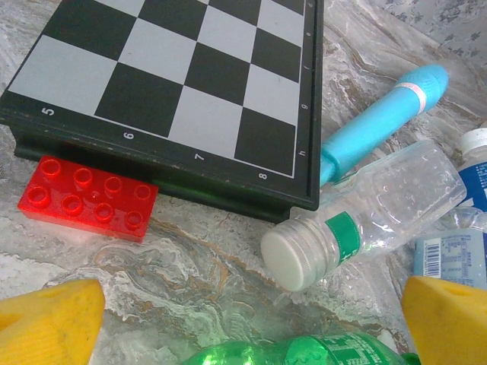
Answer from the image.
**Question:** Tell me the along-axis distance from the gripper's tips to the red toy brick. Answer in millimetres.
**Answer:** 70 millimeters

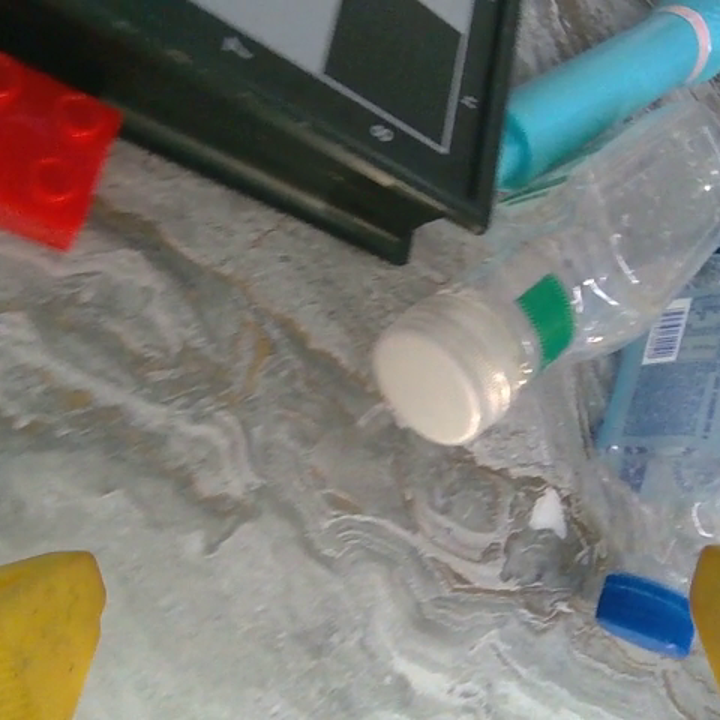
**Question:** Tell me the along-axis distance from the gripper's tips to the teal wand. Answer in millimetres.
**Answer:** 183 millimeters

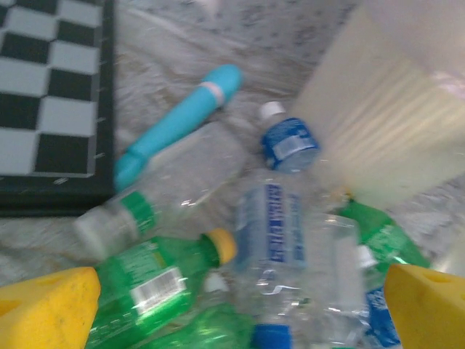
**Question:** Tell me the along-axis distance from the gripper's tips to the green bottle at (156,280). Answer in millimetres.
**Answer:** 69 millimeters

